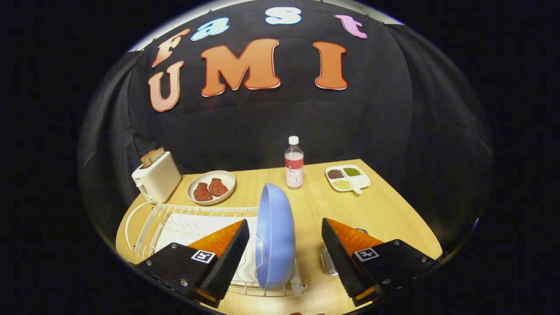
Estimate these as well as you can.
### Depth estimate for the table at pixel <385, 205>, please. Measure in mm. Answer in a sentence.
The camera sees the table at pixel <385, 205> at a depth of 349 millimetres.

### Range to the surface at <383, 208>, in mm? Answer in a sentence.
In this image, the depth of the surface at <383, 208> is roughly 341 millimetres.

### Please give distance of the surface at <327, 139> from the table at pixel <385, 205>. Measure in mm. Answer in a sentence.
The direct distance between the surface at <327, 139> and the table at pixel <385, 205> works out to 413 millimetres.

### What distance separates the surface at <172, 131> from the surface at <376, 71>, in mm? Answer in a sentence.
Going straight from the surface at <172, 131> to the surface at <376, 71> covers 1101 millimetres.

